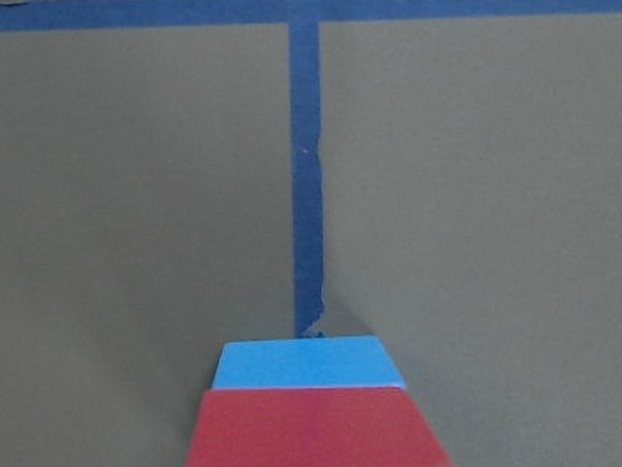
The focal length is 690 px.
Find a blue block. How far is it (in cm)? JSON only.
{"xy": [311, 363], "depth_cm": 19.1}
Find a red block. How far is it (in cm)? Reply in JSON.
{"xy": [279, 457], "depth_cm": 13.3}
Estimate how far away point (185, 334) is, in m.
0.226
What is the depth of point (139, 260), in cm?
22.6
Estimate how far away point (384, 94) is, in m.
0.224
